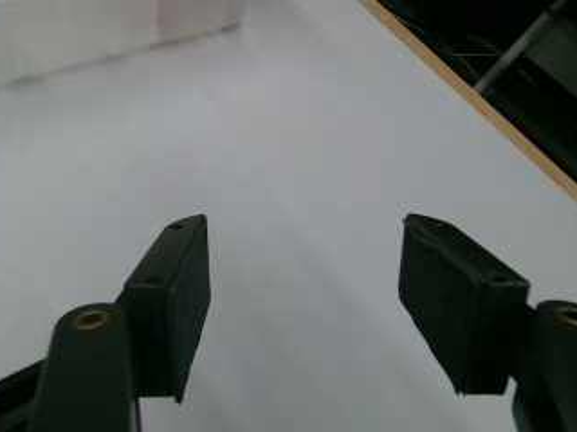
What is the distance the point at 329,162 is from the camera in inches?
9.88

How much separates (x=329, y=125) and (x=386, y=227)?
0.08m

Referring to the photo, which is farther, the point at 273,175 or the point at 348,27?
the point at 348,27

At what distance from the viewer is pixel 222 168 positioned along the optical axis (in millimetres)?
221

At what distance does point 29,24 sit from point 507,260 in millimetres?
301

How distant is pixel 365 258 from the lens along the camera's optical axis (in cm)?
22.4

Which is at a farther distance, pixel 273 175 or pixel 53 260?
pixel 273 175

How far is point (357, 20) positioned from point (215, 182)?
0.23 m

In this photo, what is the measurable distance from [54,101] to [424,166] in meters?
0.24

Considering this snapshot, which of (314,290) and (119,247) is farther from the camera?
(314,290)

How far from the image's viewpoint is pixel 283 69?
0.28 metres

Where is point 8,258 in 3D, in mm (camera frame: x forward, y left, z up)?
(160, 119, -18)

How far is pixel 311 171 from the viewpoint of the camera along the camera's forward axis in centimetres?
24.2

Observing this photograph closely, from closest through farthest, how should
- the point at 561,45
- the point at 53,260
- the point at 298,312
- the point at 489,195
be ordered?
1. the point at 53,260
2. the point at 298,312
3. the point at 489,195
4. the point at 561,45

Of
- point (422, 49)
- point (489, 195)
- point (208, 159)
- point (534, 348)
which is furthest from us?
point (422, 49)

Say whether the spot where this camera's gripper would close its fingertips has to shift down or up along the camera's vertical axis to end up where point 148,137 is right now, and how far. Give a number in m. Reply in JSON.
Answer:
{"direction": "up", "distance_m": 0.050}

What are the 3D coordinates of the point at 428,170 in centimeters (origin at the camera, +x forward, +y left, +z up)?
(28.0, -9.8, 3.2)

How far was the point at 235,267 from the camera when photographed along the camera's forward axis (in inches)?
7.64

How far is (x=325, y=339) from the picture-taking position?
7.55 inches

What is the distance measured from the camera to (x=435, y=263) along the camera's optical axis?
86 millimetres

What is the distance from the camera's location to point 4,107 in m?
0.19

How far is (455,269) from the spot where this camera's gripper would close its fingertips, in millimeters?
45

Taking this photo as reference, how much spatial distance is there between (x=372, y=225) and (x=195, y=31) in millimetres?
171

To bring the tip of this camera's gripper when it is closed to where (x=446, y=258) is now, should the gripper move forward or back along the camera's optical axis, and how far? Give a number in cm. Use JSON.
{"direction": "back", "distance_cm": 3.1}

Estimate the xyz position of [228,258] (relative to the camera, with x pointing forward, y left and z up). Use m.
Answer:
(0.195, 0.030, -0.021)

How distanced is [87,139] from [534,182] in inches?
12.62

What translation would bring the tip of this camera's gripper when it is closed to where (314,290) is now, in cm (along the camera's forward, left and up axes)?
(9.0, -0.9, -3.2)
